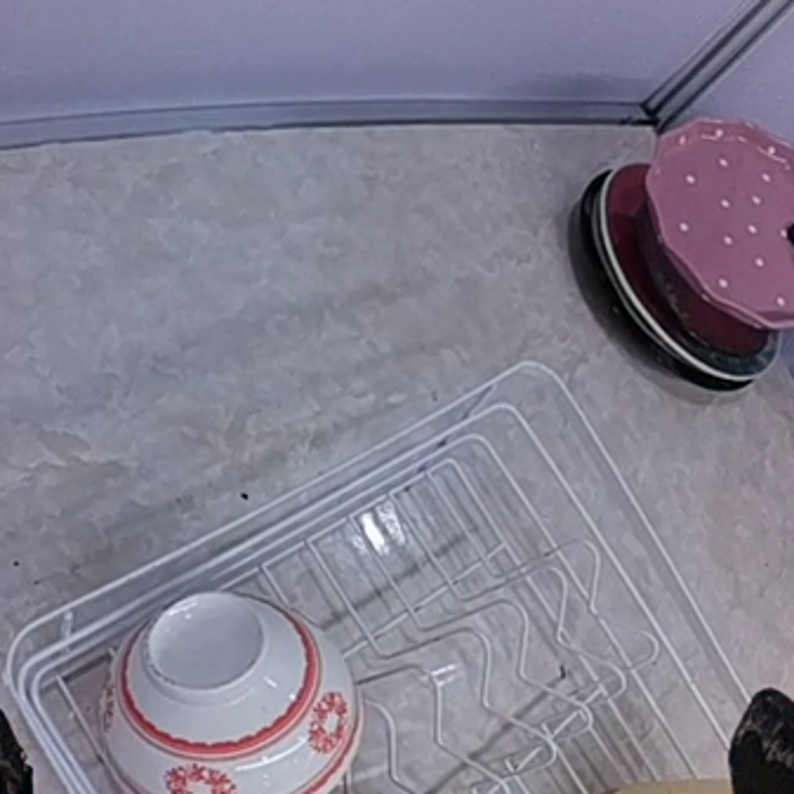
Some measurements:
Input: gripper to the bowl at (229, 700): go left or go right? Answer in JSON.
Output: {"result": "left"}
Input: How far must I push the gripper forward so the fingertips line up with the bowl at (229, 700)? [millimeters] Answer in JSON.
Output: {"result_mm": 133}
